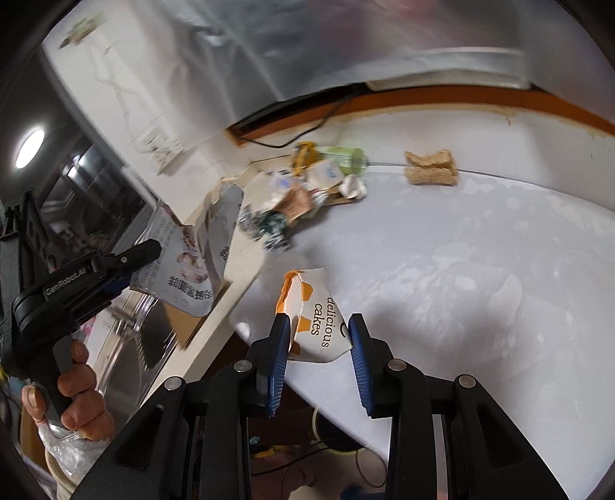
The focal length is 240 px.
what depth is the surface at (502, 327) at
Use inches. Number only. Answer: 6.4
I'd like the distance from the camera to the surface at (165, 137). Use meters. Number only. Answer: 0.614
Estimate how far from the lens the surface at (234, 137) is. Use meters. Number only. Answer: 0.631
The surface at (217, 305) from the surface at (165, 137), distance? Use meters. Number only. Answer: 0.665
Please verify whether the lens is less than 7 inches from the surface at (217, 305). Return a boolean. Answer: False
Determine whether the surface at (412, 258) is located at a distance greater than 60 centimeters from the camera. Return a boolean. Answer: False
